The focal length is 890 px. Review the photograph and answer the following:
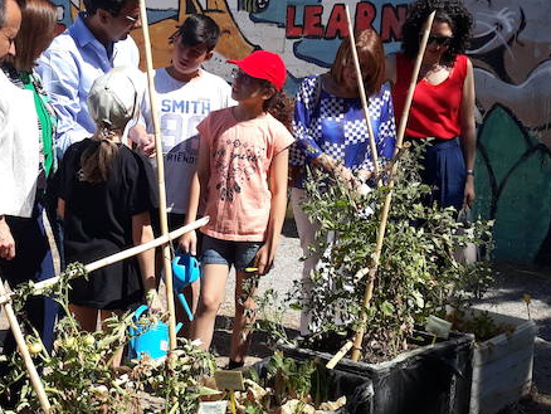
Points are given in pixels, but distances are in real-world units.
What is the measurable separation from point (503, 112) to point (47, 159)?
4439 millimetres

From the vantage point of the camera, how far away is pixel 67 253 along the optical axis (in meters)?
3.79

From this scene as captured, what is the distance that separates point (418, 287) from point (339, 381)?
2.20ft

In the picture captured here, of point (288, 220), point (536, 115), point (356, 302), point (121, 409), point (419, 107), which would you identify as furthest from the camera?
point (288, 220)

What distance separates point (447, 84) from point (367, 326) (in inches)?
64.2

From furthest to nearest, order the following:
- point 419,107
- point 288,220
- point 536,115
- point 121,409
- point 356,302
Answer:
point 288,220, point 536,115, point 419,107, point 356,302, point 121,409

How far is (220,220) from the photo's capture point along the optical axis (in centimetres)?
418

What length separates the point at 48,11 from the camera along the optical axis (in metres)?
3.72

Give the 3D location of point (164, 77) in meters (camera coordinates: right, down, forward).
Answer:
(-0.57, -0.66, 4.50)

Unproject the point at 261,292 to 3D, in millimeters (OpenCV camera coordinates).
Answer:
(-102, 567, 6026)

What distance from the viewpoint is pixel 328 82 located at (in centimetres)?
455

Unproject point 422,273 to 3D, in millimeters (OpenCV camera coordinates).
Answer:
(591, 268, 3760)

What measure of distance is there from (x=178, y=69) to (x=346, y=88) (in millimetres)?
845

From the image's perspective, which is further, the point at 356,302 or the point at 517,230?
the point at 517,230

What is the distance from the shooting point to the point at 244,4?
9010mm

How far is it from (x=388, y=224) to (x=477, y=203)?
3956 millimetres

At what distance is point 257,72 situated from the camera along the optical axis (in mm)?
4067

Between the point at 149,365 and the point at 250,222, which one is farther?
the point at 250,222

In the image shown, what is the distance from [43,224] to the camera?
395 centimetres

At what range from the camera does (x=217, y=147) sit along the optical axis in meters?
4.22

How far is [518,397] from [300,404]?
1604mm

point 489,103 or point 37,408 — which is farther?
point 489,103

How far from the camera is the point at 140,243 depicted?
380cm
